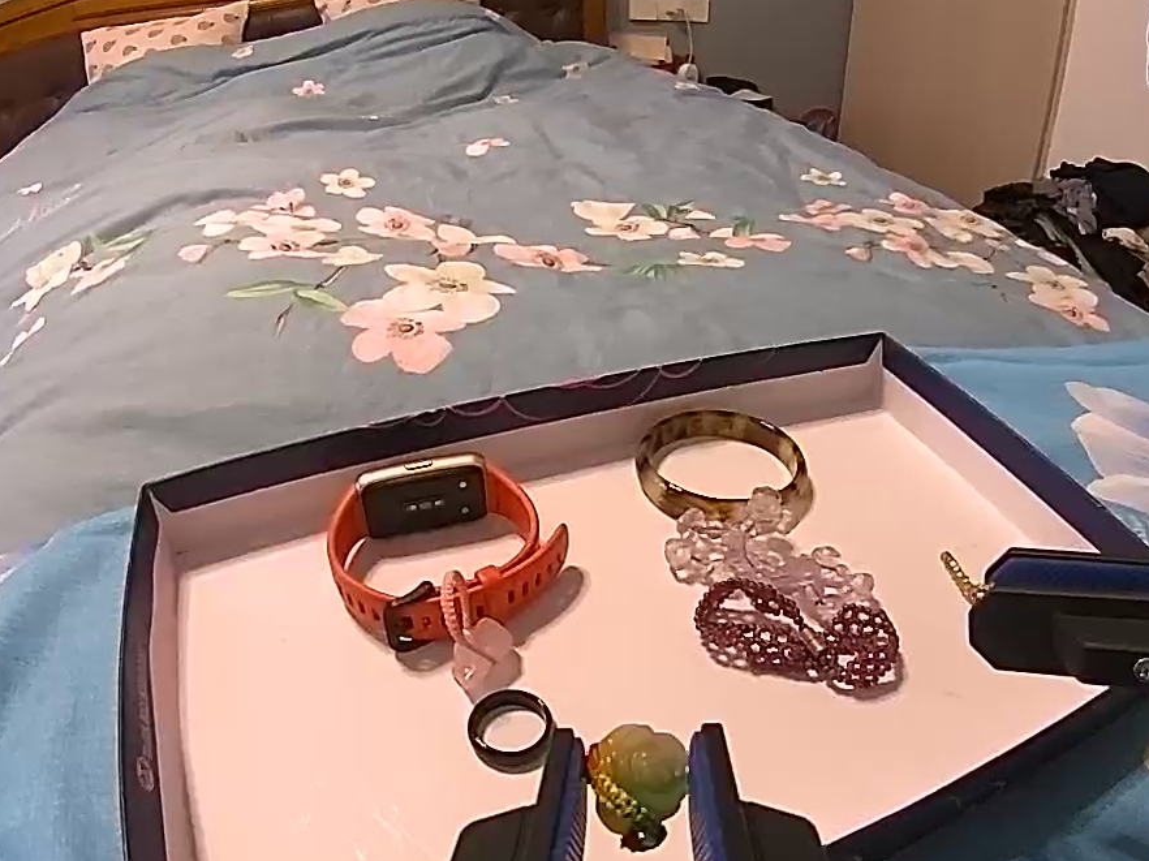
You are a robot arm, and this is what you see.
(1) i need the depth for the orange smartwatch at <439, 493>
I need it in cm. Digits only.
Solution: 25.1
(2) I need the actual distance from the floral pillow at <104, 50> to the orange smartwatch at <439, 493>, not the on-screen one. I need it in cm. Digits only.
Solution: 200.2
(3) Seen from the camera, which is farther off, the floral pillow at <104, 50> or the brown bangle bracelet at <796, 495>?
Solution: floral pillow
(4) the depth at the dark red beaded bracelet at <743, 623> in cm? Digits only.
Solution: 22.7
